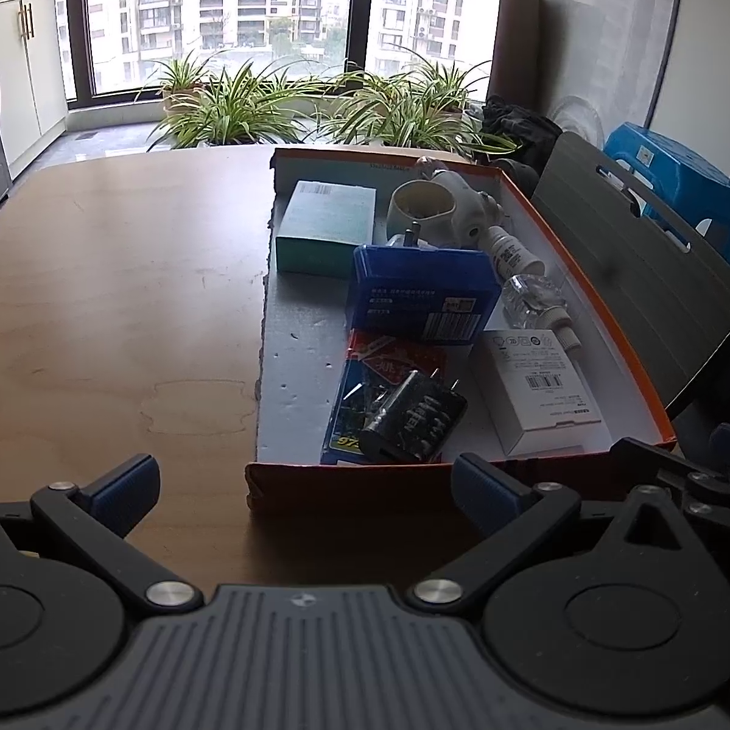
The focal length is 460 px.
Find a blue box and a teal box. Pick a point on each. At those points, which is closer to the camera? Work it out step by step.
Blue box: pixel (425, 298), depth ≈ 24.4 cm
Teal box: pixel (327, 228), depth ≈ 31.7 cm
Depths: 24.4 < 31.7
Closer to the camera: blue box
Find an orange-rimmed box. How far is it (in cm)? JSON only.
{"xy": [607, 329], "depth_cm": 24.5}
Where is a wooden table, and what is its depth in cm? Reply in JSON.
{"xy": [96, 304], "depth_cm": 30.0}
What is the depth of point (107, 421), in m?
0.23
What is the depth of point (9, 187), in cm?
118.0
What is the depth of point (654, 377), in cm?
58.9
